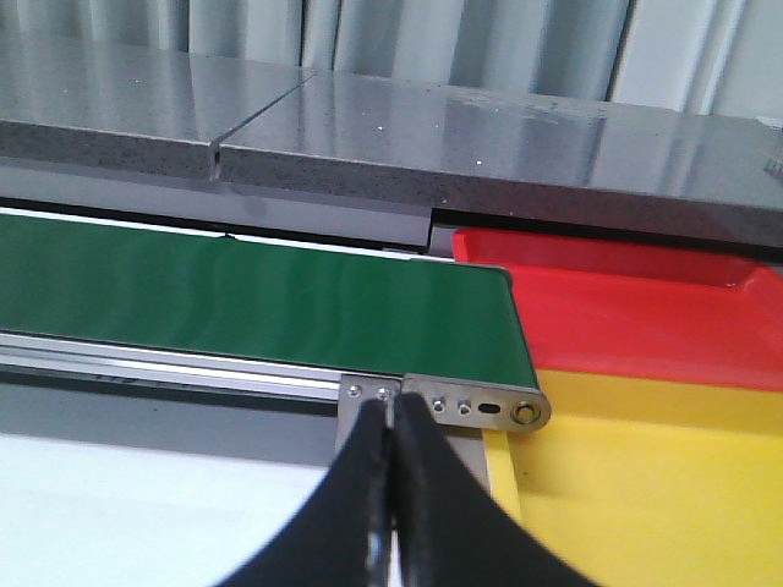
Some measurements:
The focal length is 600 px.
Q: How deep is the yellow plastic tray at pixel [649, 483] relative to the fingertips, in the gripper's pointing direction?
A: 0.200 m
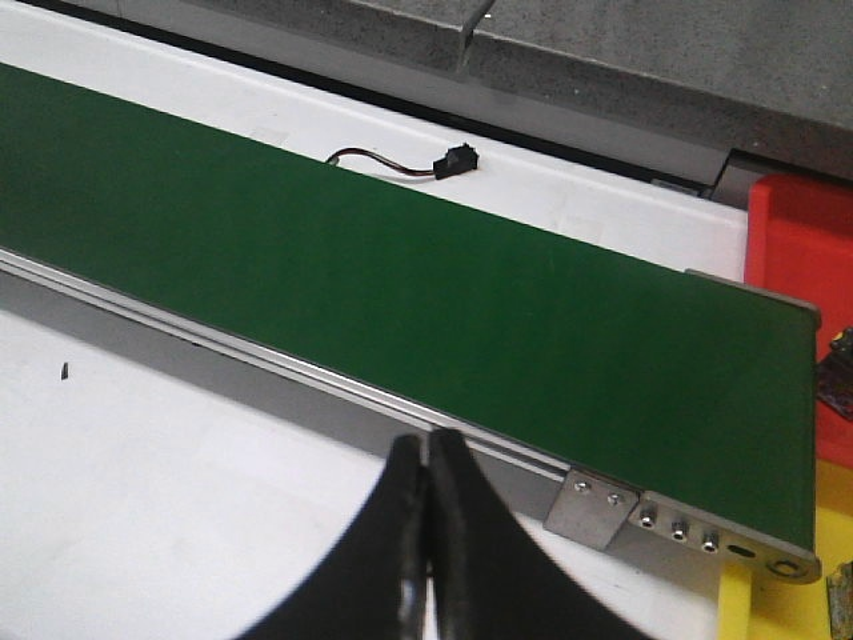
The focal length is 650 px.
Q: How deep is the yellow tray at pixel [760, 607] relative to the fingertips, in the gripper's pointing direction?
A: 0.167 m
